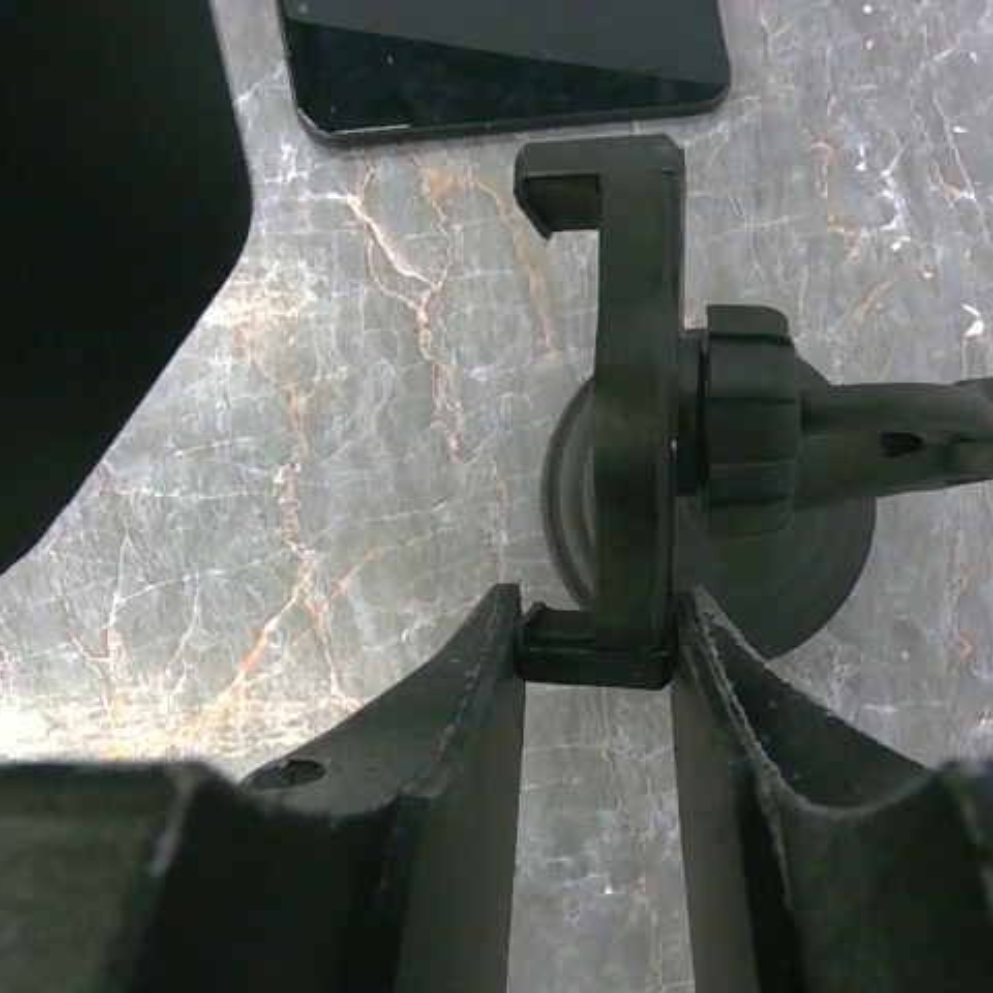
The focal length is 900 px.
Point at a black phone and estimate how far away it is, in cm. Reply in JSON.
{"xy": [408, 67], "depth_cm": 28.7}
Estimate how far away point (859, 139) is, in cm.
32.4
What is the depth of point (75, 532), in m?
0.268
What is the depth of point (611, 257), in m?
0.120
